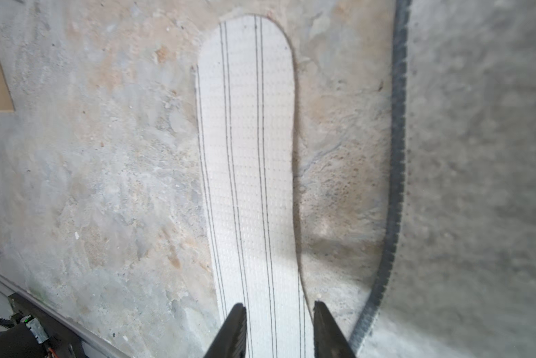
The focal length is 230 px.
[request] Which would survive longer if the image were gradually cropped from the right: the striped floor insole at column 249, row 177 or the felt insole at column 491, row 177?
[reply] The striped floor insole.
[request] A horizontal scan of the image sees the felt insole at column 491, row 177 before the striped floor insole at column 249, row 177. At which edge, right or left, does the scan finish?
[reply] Left.
